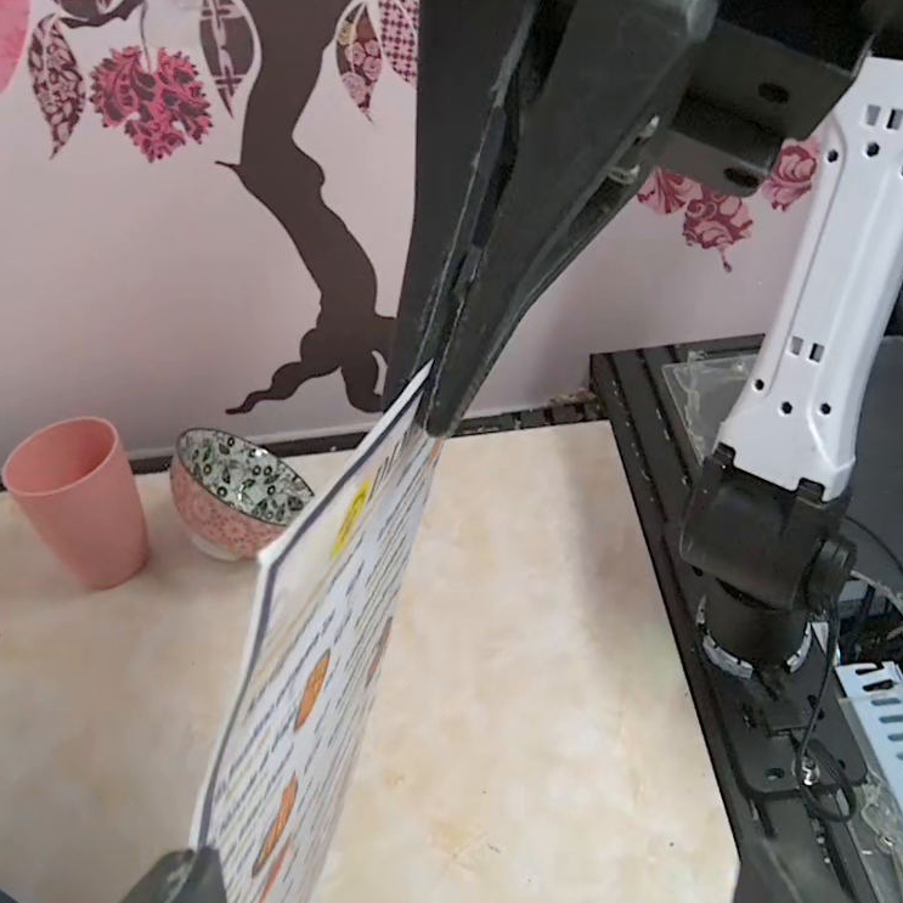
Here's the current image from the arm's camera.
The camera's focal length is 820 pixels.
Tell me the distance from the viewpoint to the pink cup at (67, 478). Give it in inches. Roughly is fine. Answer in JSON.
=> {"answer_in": 24}
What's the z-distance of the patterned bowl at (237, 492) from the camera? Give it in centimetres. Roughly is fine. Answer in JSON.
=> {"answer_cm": 64}
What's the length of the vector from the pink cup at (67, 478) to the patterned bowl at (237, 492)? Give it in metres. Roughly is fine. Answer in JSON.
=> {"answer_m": 0.13}
